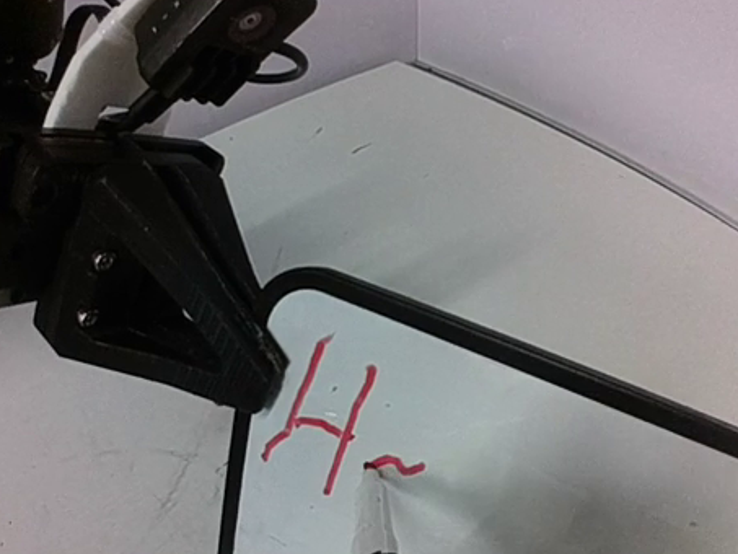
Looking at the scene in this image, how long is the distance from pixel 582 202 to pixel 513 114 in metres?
0.173

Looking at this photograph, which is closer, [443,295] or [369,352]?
[369,352]

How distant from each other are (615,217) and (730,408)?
20.9cm

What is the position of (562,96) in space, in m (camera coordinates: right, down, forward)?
(0.226, -0.214, 0.612)

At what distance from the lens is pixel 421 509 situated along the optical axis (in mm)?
137

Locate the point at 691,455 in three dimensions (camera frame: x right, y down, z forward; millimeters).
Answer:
(70, 38, 104)

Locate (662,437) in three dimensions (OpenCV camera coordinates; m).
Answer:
(0.064, 0.034, 0.107)

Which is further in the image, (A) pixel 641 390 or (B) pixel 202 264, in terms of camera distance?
(B) pixel 202 264

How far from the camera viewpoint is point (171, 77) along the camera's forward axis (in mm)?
149

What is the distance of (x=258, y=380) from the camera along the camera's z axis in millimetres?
150

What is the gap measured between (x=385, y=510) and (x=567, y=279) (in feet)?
1.108

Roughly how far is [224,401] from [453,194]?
1.262 feet

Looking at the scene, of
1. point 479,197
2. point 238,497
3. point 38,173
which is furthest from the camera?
point 479,197

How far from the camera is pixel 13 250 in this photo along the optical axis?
14.5 cm

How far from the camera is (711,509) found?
10.2 cm

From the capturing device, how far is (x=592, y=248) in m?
0.444

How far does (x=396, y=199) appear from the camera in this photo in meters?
0.500

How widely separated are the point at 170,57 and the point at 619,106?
54.3 centimetres

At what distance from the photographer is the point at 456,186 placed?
0.513 m

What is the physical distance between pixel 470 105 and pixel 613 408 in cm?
57.5

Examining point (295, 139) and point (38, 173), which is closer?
point (38, 173)

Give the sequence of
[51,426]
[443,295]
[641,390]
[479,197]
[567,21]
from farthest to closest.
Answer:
[567,21], [479,197], [443,295], [51,426], [641,390]

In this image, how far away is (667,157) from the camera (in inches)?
21.02
